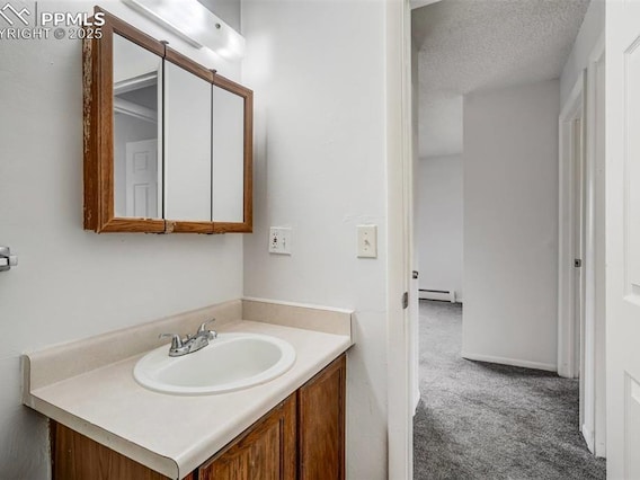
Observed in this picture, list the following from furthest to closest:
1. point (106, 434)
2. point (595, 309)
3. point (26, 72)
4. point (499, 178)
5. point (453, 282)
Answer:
point (453, 282), point (499, 178), point (595, 309), point (26, 72), point (106, 434)

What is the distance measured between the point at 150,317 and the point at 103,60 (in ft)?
2.57

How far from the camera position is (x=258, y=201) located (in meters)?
1.53

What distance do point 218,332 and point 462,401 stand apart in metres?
1.79

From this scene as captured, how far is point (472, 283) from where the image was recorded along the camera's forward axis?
310 cm

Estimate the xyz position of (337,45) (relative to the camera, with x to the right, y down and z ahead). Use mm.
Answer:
(68, -755, 1355)

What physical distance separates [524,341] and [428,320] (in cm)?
167

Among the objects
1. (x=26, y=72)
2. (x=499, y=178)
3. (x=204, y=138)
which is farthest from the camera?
(x=499, y=178)

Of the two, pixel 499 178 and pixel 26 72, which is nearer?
pixel 26 72

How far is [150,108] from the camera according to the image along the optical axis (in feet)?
3.71

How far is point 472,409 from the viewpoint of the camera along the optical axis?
7.19 feet

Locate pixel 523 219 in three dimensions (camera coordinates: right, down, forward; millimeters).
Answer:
(1694, -174, 2884)

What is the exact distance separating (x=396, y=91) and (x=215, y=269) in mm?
977

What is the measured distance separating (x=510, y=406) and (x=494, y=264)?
120cm

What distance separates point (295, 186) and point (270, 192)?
0.12m

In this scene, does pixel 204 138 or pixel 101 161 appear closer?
pixel 101 161

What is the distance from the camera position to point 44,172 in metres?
0.92

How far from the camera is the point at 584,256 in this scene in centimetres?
199

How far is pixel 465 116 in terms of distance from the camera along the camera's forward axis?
311 cm

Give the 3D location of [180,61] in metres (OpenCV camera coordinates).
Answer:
(-0.48, -0.62, 1.21)

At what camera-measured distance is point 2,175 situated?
0.84 meters

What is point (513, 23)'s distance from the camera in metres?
2.08

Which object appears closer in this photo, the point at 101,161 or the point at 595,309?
the point at 101,161
